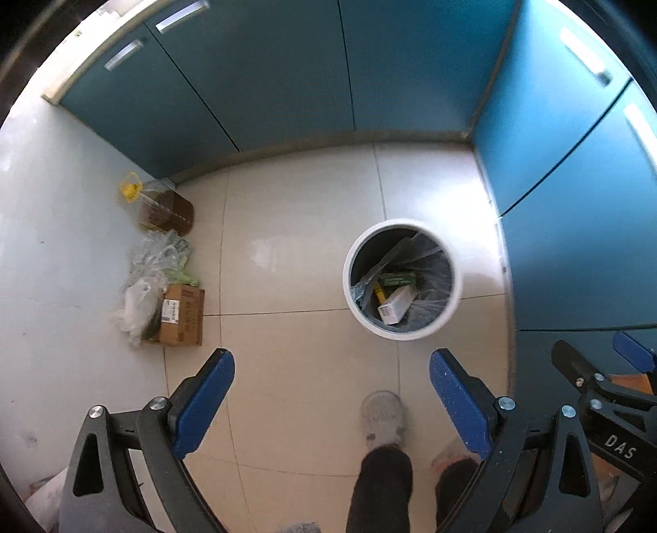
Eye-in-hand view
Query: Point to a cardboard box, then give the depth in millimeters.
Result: (183, 316), 714 millimetres
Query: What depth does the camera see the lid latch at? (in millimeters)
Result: I don't see the lid latch anywhere in the frame.
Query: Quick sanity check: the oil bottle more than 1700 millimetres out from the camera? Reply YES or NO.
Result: NO
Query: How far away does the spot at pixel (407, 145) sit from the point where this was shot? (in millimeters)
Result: Around 817 millimetres.
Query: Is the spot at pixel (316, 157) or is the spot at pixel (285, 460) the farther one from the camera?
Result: the spot at pixel (316, 157)
